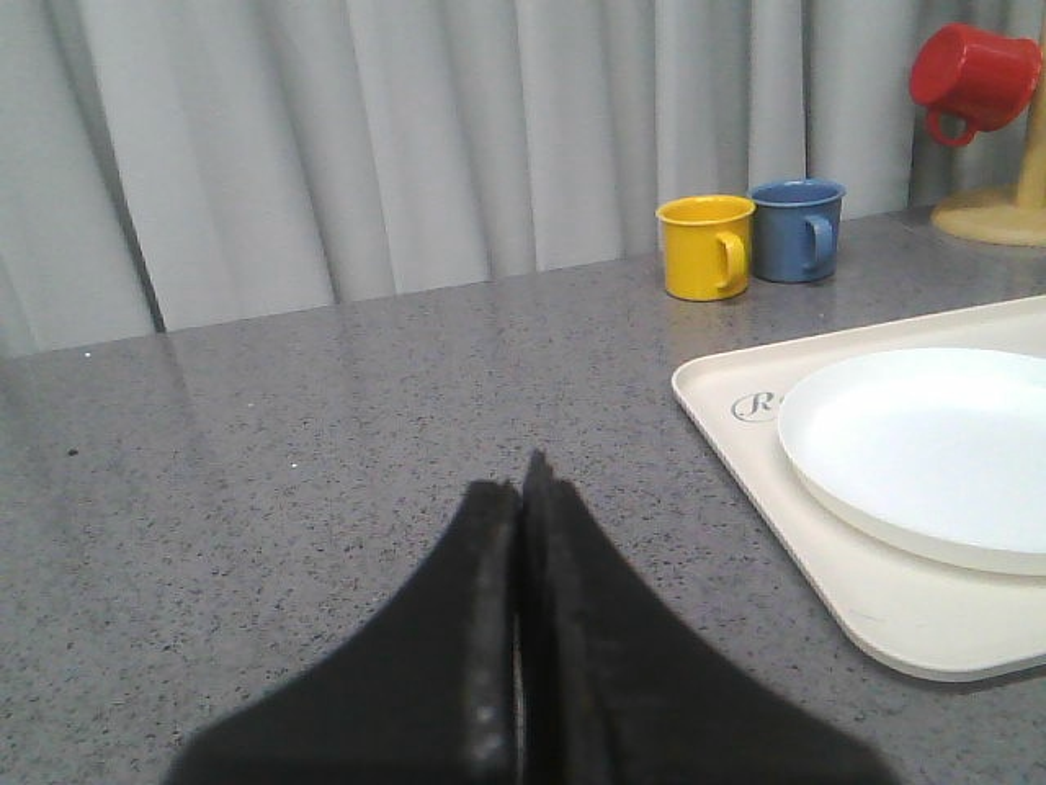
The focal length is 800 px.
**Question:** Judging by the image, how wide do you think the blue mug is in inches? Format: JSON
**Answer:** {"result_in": 2.5}

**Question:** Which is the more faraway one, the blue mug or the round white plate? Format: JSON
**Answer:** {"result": "blue mug"}

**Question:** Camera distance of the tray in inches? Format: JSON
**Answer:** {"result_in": 12.4}

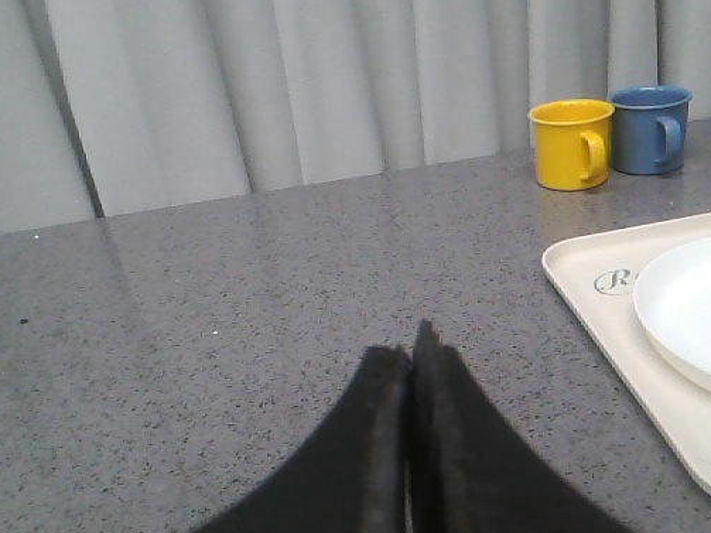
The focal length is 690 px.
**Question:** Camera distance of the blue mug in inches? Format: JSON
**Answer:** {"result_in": 24.7}

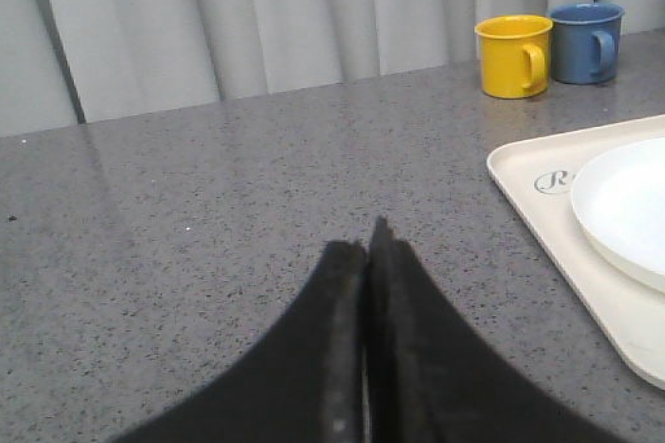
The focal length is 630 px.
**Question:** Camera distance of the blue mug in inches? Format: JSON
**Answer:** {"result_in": 24.7}

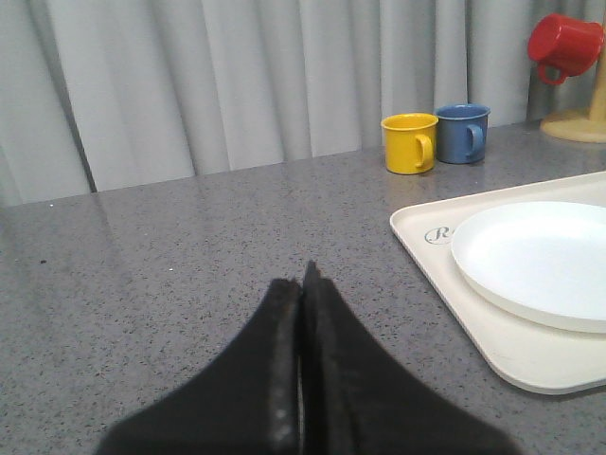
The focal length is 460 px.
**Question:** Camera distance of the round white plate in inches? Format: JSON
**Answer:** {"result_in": 16.6}

